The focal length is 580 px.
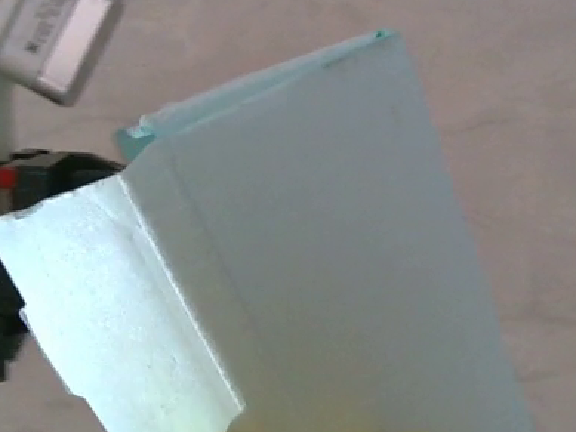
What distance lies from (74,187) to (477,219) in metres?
0.209

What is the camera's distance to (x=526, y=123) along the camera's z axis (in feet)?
1.057

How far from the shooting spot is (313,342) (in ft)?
0.295

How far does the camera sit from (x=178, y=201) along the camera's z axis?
0.260ft

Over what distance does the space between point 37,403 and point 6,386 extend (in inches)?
1.12

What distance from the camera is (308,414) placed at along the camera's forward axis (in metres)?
0.091

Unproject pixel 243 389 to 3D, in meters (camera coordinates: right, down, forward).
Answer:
(-0.007, 0.026, 0.085)

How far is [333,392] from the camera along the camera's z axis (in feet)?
0.304

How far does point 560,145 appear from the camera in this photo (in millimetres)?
311

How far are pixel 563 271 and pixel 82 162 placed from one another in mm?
231

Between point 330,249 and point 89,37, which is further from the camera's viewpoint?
point 89,37

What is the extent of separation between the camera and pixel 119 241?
8.4 centimetres

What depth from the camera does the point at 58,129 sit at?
1.439ft

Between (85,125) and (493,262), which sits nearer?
(493,262)

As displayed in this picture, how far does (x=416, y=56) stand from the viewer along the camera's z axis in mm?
360

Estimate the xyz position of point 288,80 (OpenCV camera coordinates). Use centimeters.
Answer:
(0.0, -2.0, 8.9)

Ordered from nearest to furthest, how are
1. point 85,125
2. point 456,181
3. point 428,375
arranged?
point 428,375 < point 456,181 < point 85,125

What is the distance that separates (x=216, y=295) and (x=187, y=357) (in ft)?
0.040

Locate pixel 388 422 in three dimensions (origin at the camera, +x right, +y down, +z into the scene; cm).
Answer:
(1.8, 3.6, 10.0)

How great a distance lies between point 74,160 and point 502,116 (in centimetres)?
23.2

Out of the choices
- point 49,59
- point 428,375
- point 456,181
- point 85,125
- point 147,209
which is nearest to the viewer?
point 147,209

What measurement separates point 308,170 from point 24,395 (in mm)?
347

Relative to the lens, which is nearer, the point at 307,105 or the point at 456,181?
the point at 307,105
